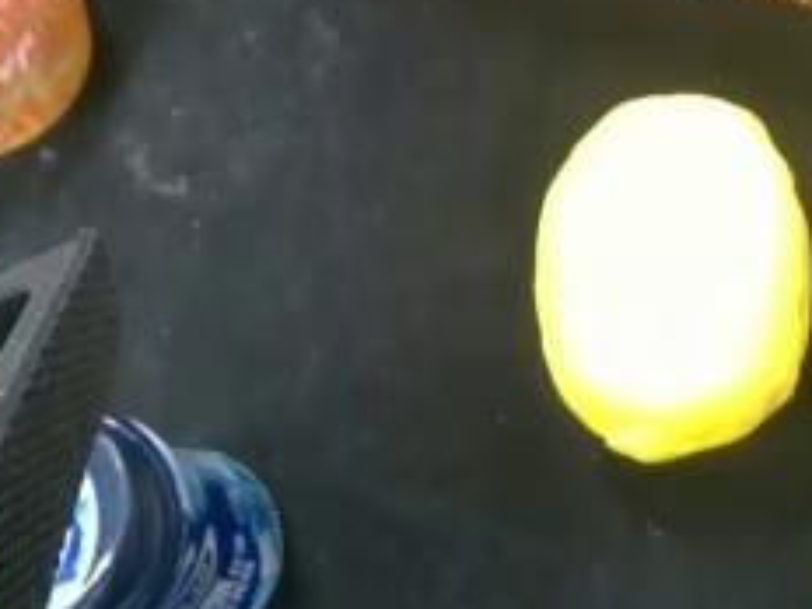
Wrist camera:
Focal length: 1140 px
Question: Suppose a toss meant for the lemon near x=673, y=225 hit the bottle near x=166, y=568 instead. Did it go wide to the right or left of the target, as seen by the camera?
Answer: left

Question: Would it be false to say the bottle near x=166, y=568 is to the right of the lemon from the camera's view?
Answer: yes

